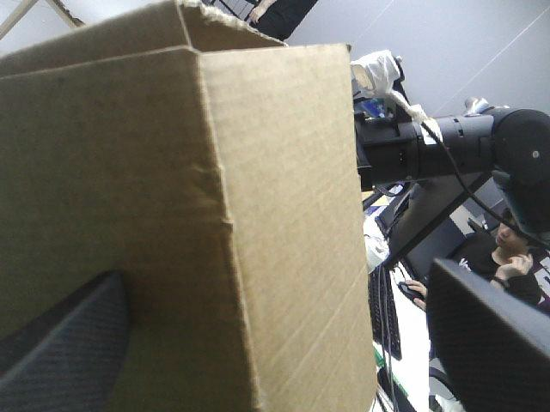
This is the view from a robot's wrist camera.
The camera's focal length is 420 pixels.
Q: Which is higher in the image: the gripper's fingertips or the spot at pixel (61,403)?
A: the gripper's fingertips
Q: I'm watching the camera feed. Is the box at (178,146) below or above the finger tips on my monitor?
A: above
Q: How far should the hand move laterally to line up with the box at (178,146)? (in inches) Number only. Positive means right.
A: -0.9
